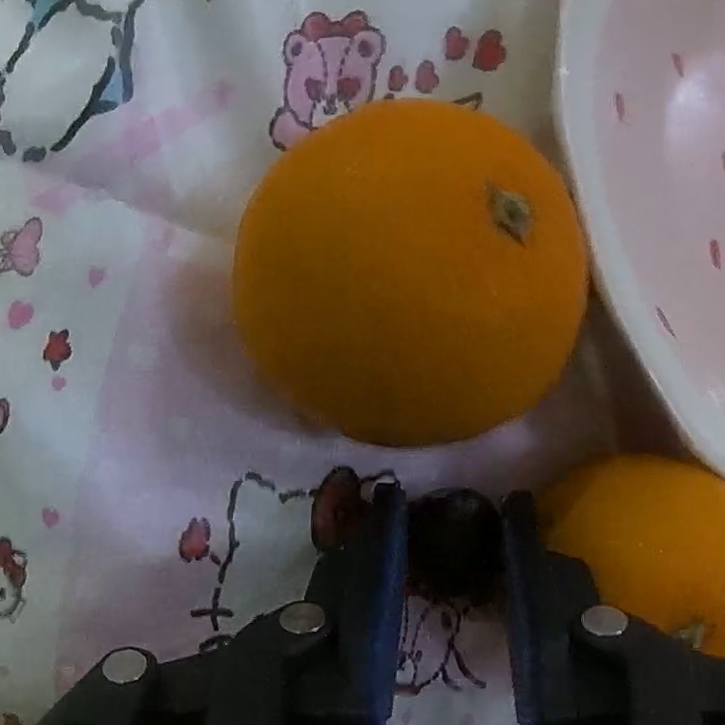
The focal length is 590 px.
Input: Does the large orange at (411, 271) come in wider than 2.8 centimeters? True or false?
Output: true
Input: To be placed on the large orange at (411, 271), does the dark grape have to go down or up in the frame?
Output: up
